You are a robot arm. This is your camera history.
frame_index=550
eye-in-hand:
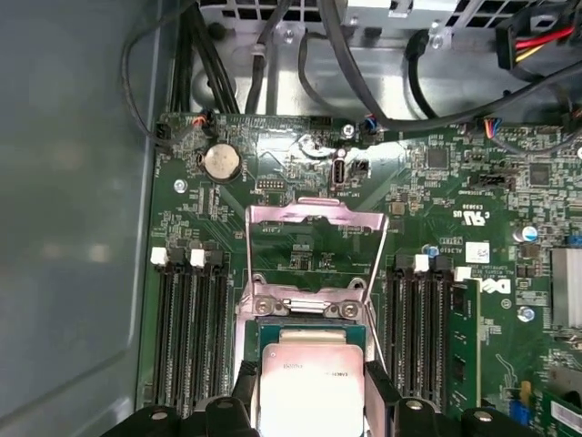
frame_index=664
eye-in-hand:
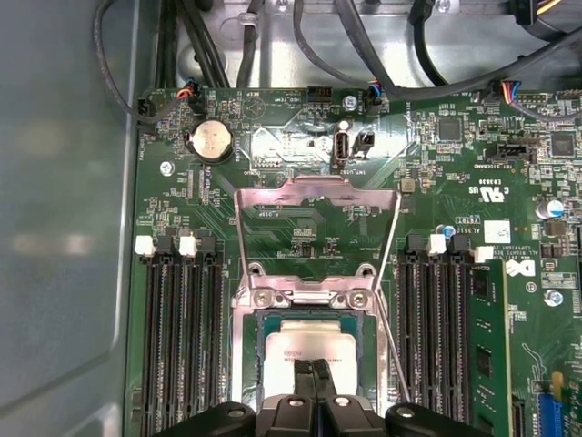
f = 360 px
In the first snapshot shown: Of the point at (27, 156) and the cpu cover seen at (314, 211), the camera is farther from the cpu cover seen at (314, 211).
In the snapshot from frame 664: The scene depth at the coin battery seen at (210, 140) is 7 in.
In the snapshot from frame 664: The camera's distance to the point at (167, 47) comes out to 8 in.
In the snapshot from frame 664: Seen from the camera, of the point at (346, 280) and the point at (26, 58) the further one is the point at (346, 280).
